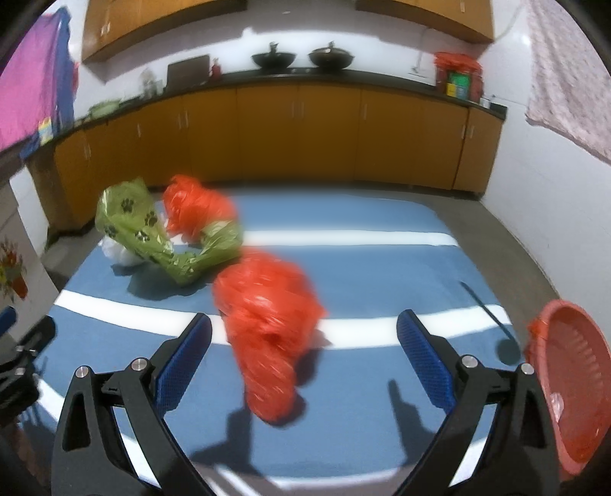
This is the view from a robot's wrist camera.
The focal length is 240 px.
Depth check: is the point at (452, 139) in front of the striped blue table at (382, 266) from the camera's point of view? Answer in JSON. {"answer": false}
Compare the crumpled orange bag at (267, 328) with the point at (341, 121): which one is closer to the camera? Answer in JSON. {"answer": "crumpled orange bag at (267, 328)"}
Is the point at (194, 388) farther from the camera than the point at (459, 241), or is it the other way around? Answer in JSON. {"answer": "point at (459, 241)"}
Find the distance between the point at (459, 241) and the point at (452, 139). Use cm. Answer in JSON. {"answer_cm": 73.3}
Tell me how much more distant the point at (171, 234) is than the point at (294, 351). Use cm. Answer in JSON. {"answer_cm": 15.2}
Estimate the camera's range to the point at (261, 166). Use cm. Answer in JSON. {"answer_cm": 145.5}
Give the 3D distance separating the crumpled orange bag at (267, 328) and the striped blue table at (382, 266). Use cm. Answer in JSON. {"answer_cm": 15.6}
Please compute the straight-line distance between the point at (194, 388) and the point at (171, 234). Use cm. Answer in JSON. {"answer_cm": 21.6}
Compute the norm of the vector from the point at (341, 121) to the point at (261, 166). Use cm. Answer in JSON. {"answer_cm": 58.4}
